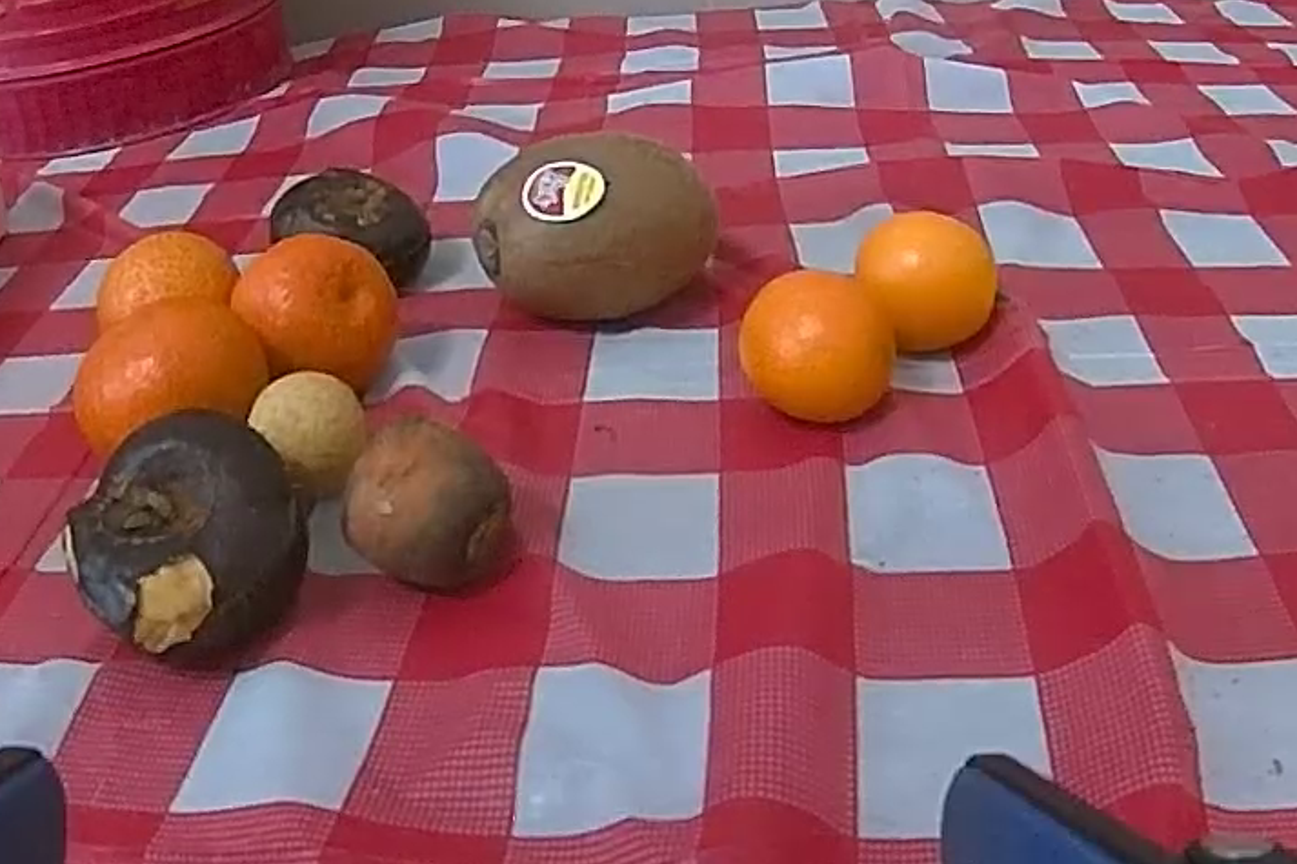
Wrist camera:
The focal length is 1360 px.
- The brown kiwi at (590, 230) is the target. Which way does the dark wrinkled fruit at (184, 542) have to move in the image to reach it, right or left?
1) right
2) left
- 1
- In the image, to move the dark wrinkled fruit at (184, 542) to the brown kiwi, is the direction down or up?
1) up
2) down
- 1
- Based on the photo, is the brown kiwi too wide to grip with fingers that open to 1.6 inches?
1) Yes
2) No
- 1
